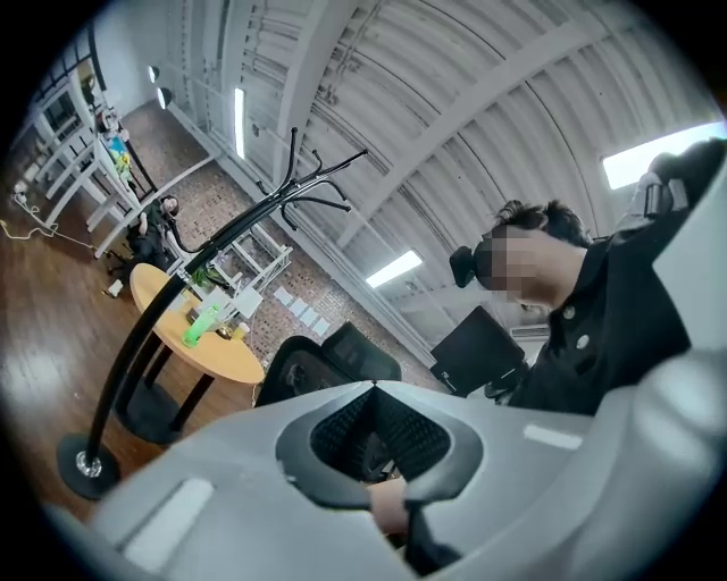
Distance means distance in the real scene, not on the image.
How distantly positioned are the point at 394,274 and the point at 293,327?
6.376 feet

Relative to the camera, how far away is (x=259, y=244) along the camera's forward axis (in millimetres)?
2779

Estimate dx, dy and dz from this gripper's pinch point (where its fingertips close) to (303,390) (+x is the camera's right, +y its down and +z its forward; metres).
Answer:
(-0.191, 0.222, 0.325)

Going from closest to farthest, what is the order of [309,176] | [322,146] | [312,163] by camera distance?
[309,176], [322,146], [312,163]

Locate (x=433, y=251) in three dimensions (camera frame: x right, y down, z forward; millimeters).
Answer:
(888, -587, 2214)

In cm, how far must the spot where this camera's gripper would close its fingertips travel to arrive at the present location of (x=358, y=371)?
50.7

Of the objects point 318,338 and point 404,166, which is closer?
point 404,166

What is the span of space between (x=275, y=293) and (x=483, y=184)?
10.601ft

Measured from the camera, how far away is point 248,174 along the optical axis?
2.724m

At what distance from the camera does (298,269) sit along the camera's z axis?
3.019 m

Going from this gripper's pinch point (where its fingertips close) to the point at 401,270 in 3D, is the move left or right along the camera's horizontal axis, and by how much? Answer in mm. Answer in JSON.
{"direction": "right", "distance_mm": 391}

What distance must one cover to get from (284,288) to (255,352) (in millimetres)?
1192

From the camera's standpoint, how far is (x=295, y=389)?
0.424 metres

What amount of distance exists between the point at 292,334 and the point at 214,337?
6.611ft

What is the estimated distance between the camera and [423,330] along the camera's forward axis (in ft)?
12.279

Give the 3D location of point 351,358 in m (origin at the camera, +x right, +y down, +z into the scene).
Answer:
(-0.055, 0.215, 0.557)

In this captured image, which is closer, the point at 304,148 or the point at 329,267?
the point at 304,148

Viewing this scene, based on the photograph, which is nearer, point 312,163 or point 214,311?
point 214,311

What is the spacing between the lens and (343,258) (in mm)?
3011

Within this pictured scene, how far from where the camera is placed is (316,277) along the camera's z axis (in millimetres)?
3155

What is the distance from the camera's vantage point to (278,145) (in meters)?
1.830

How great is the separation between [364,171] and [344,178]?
0.369 meters

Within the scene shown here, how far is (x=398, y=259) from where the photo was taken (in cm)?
189.7

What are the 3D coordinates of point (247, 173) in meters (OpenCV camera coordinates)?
(-2.532, -2.551, 2.710)

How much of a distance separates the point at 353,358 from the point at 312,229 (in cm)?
281.2

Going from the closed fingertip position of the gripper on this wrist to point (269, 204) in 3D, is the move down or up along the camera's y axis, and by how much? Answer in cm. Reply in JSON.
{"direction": "up", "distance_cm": 35.1}

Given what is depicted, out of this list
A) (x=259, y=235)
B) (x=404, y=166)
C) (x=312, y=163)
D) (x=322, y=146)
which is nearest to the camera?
(x=404, y=166)
